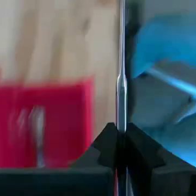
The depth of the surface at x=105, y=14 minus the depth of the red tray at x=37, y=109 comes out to 51 mm.
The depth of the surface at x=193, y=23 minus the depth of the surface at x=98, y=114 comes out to 229 mm.
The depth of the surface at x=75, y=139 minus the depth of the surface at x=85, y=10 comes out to -48 mm.
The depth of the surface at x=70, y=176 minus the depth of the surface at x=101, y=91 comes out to -259 mm.
